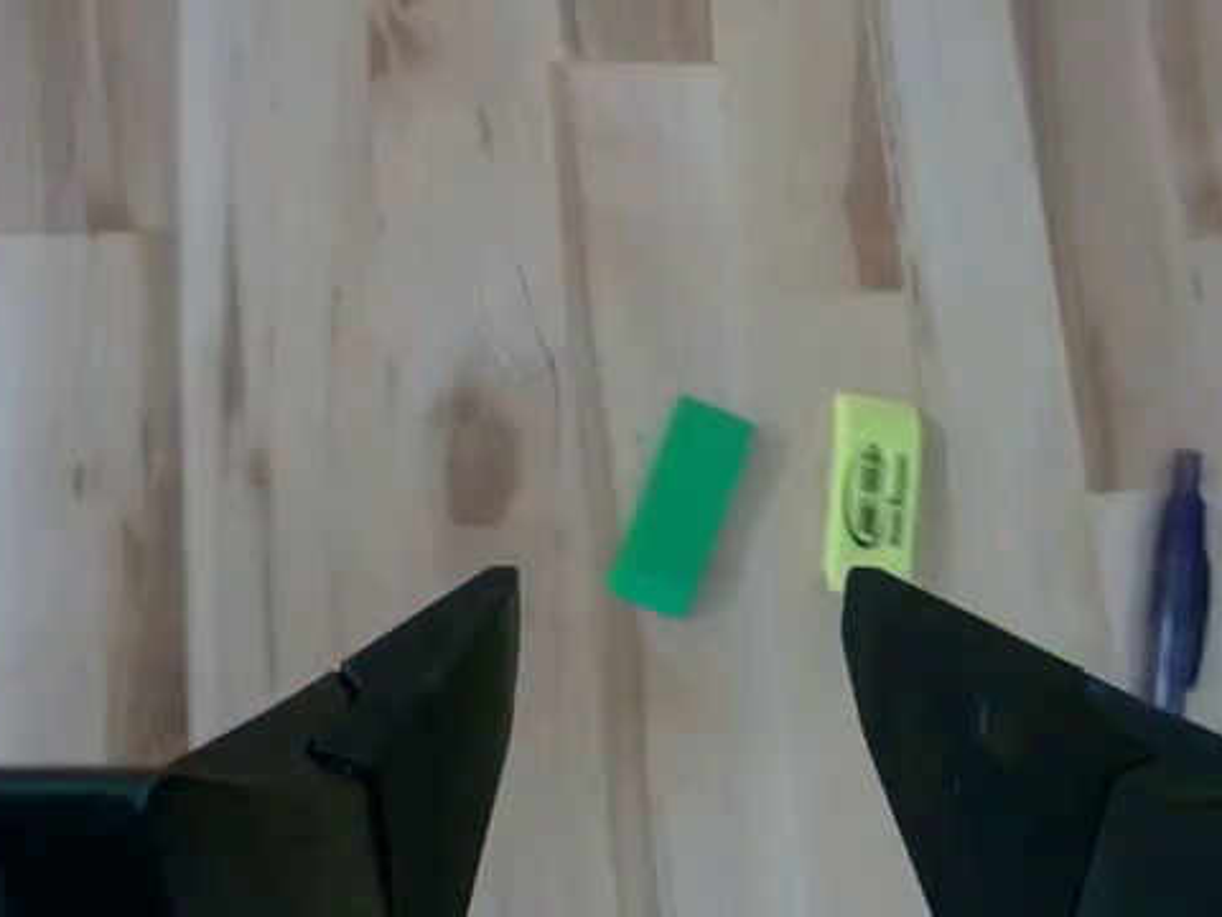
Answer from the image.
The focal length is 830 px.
Seen from the reverse side of a transparent slide of this photo, which side of the green eraser at column 658, row 569 is the yellow eraser at column 874, row 497 on: right or left?
A. right B. left
B
To pan the camera from the yellow eraser at column 874, row 497 toward the green eraser at column 658, row 569, which way should it not turn, right or left?
A. left B. right
B
